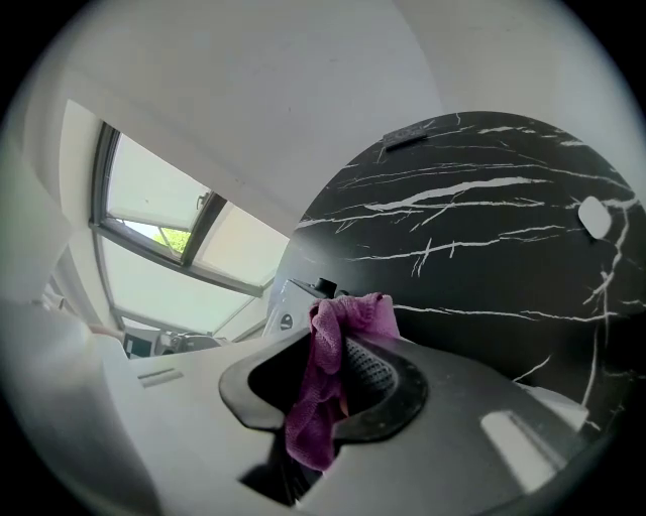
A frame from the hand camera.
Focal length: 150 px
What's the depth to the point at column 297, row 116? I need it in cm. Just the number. 40.3
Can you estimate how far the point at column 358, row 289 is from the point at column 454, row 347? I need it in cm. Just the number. 14.5
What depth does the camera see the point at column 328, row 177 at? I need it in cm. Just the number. 59.8
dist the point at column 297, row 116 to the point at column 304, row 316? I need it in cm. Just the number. 59.1
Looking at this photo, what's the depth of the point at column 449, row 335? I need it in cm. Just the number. 12.7
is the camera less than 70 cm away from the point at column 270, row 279 No.
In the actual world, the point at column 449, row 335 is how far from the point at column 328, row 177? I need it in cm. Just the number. 63.6
